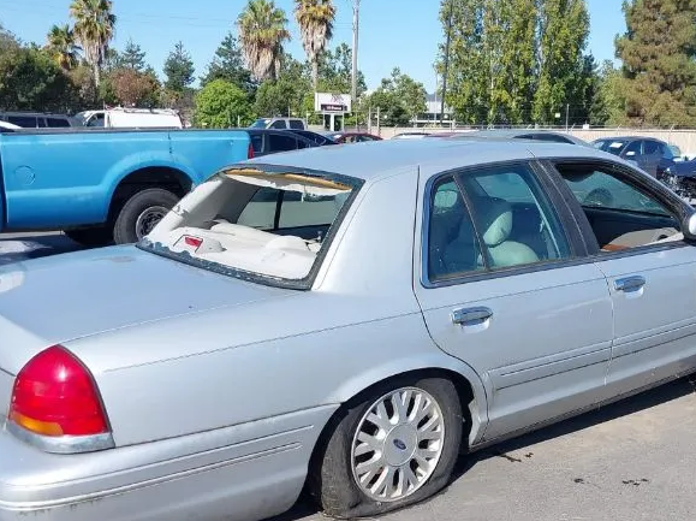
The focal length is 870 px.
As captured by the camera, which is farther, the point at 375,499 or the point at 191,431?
the point at 375,499

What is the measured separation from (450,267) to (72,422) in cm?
171

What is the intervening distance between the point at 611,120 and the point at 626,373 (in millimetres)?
59338

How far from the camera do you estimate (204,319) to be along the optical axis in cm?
314

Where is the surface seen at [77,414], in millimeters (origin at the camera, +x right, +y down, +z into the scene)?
(-883, 504, 2861)

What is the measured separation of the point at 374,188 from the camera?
3.72 meters

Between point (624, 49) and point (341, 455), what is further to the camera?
point (624, 49)

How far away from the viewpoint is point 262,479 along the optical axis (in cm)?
321

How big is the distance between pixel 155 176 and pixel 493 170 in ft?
19.1

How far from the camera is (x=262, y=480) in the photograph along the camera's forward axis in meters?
3.21

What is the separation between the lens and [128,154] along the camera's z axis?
887 cm

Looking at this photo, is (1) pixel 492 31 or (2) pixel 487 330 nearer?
(2) pixel 487 330

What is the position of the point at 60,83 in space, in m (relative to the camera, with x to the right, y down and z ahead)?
(-13.94, -8.55, 43.40)

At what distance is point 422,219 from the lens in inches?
148

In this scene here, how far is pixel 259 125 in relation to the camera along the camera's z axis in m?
35.3

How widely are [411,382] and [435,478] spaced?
518 millimetres

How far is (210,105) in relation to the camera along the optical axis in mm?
41018

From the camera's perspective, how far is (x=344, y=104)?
4446 cm

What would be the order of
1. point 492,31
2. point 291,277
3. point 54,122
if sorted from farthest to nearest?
point 492,31, point 54,122, point 291,277

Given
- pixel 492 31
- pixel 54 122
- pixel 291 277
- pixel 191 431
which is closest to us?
pixel 191 431

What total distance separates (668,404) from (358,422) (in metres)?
2.56

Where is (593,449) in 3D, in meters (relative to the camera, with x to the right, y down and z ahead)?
(1.28, 0.98, 4.46)

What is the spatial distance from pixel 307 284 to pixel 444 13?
156ft
